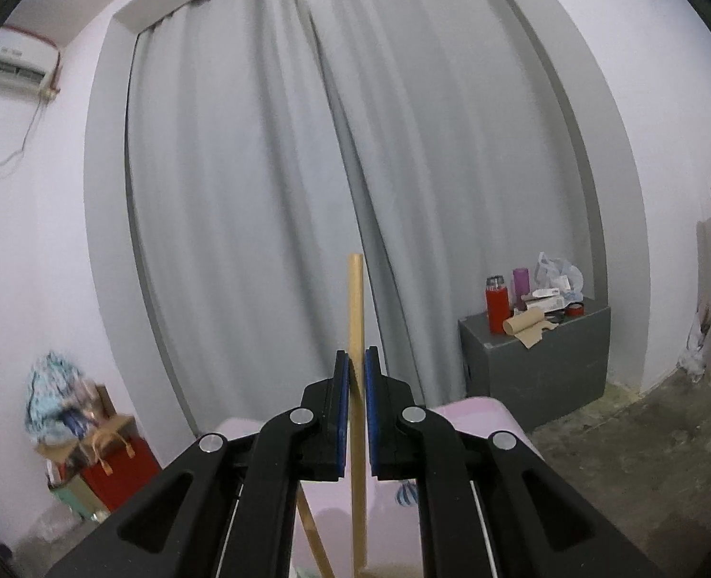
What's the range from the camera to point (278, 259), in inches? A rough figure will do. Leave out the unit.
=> 42
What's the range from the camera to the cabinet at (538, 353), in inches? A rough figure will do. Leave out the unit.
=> 32
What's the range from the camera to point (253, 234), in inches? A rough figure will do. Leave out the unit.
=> 41
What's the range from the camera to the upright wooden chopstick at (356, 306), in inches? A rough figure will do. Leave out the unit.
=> 5
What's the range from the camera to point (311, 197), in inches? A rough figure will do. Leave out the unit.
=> 38
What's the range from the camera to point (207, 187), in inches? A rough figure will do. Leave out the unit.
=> 40
